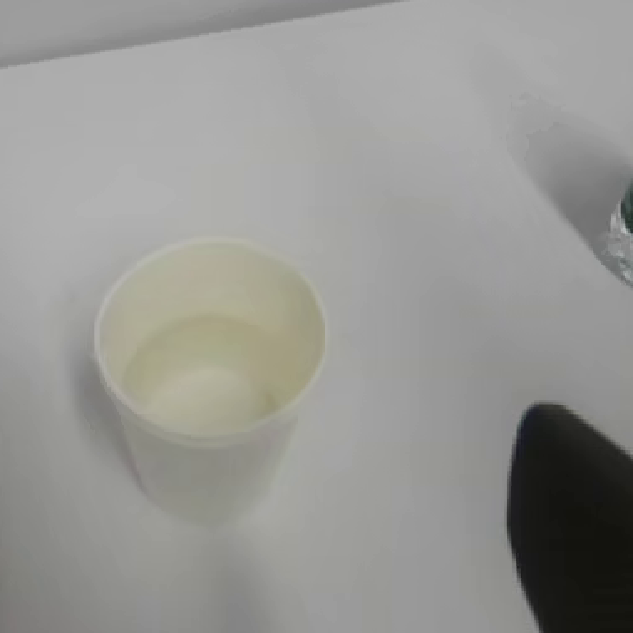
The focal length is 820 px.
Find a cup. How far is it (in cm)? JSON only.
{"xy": [208, 329], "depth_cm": 31.2}
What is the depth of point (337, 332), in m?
0.343
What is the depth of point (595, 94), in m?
0.459
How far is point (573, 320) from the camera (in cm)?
35.1
